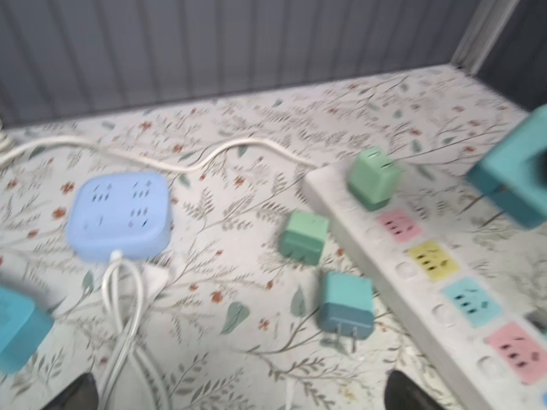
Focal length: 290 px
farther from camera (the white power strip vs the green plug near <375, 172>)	The green plug
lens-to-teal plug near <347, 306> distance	239 mm
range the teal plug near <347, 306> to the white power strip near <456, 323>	83 mm
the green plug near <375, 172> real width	45 mm
